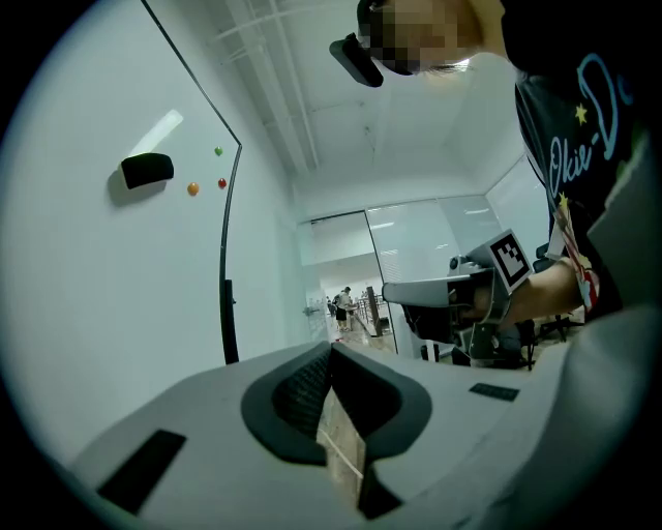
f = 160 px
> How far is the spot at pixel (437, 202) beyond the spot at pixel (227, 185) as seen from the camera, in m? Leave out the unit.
1.79
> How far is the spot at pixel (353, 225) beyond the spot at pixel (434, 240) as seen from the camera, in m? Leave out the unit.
0.44
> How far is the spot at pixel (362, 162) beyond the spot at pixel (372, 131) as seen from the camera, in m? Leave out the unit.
0.41
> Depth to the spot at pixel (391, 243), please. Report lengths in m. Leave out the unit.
2.14
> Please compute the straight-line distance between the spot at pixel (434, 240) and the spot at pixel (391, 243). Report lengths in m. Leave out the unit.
0.70
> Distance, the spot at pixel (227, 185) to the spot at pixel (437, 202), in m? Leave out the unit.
2.86
